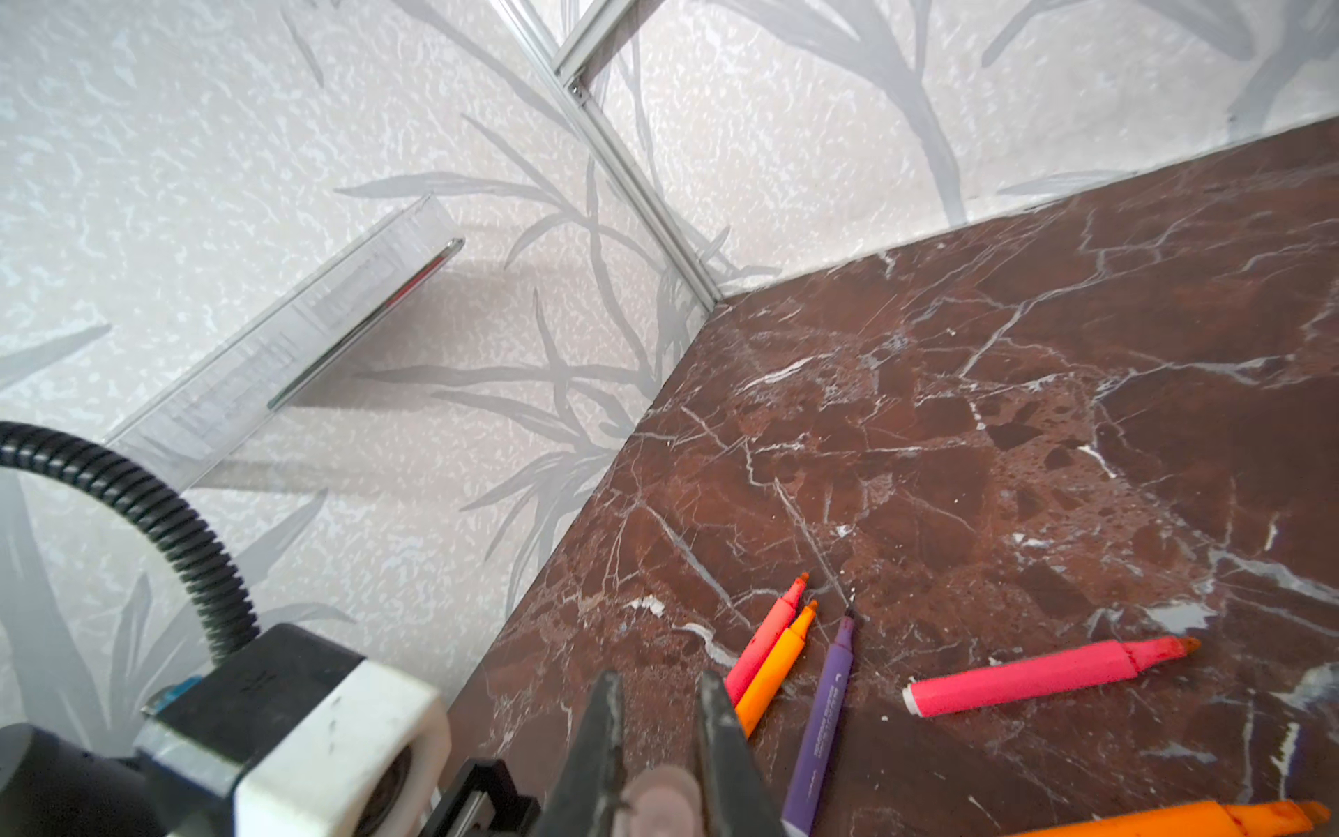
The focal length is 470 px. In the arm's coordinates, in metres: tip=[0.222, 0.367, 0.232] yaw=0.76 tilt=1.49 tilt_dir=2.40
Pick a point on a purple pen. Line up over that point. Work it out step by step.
Purple pen: at (825, 710)
Where the gripper would land: (646, 691)
Gap right in the picture ≈ -0.038 m, ignoring height (the point only appears right of the landing spot because of the viewpoint)
Gap up in the picture ≈ 0.092 m, ignoring height (the point only appears below the landing spot because of the viewpoint)
Picture right, in the arm's axes = (cos(yaw), sin(yaw)) = (cos(0.76), sin(0.76)) = (0.725, 0.689)
Picture up, in the arm's axes = (-sin(yaw), cos(yaw)) = (-0.689, 0.725)
Move = gap right * picture right + gap up * picture up = -0.038 * (0.725, 0.689) + 0.092 * (-0.689, 0.725) = (-0.091, 0.041) m
New position = tip + move = (0.222, 0.367) + (-0.091, 0.041) = (0.131, 0.408) m
Length of the move = sqrt((-0.091)^2 + 0.041^2) = 0.100 m
Lined up to begin with (within 0.02 m)? 0.100 >= 0.02, so no
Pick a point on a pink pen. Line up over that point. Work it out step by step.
Pink pen: at (1050, 670)
Where the gripper would land: (646, 691)
Gap right in the picture ≈ 0.073 m
Gap up in the picture ≈ 0.074 m
Picture right, in the arm's axes = (cos(yaw), sin(yaw)) = (cos(0.76), sin(0.76)) = (0.725, 0.689)
Picture up, in the arm's axes = (-sin(yaw), cos(yaw)) = (-0.689, 0.725)
Move = gap right * picture right + gap up * picture up = 0.073 * (0.725, 0.689) + 0.074 * (-0.689, 0.725) = (0.002, 0.104) m
New position = tip + move = (0.222, 0.367) + (0.002, 0.104) = (0.224, 0.471) m
Length of the move = sqrt(0.002^2 + 0.104^2) = 0.104 m
Lined up to begin with (within 0.02 m)? 0.104 >= 0.02, so no
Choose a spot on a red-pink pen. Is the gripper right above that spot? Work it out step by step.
Red-pink pen: at (768, 637)
Where the gripper would land: (646, 691)
Gap right in the picture ≈ -0.062 m, ignoring height (the point only appears right of the landing spot because of the viewpoint)
Gap up in the picture ≈ 0.146 m
Picture right, in the arm's axes = (cos(yaw), sin(yaw)) = (cos(0.76), sin(0.76)) = (0.725, 0.689)
Picture up, in the arm's axes = (-sin(yaw), cos(yaw)) = (-0.689, 0.725)
Move = gap right * picture right + gap up * picture up = -0.062 * (0.725, 0.689) + 0.146 * (-0.689, 0.725) = (-0.146, 0.063) m
New position = tip + move = (0.222, 0.367) + (-0.146, 0.063) = (0.076, 0.430) m
Length of the move = sqrt((-0.146)^2 + 0.063^2) = 0.159 m
Lined up (within 0.02 m)? 0.159 >= 0.02, so no
